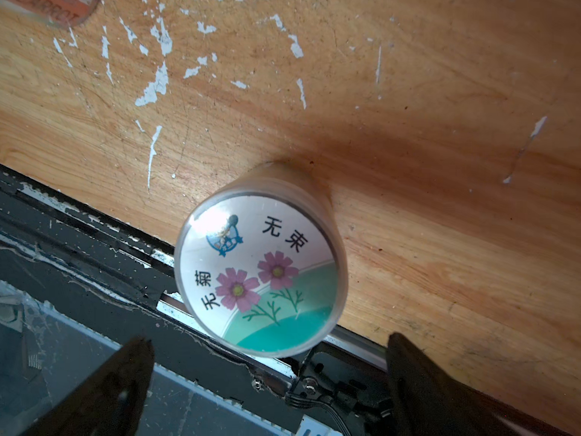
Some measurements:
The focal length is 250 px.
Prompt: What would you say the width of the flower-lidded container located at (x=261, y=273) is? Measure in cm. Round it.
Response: about 8cm

